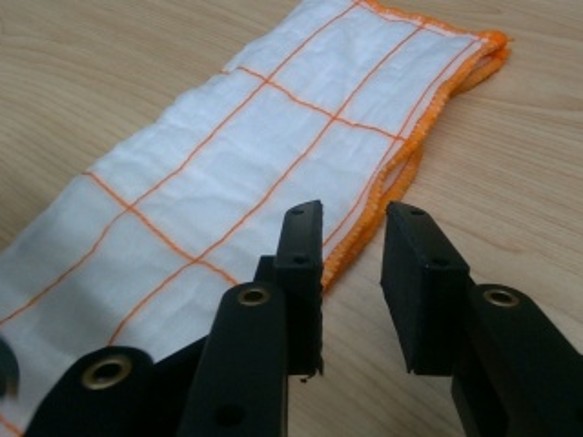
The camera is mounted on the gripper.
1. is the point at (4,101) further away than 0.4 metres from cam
No.
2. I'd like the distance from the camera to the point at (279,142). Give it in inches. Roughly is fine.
7 inches.
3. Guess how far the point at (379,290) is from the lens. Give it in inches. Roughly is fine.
6 inches.
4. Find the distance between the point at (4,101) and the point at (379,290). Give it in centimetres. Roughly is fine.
26 centimetres.
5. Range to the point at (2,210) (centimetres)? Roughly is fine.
20 centimetres.
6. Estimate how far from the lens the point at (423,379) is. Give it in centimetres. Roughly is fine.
13 centimetres.
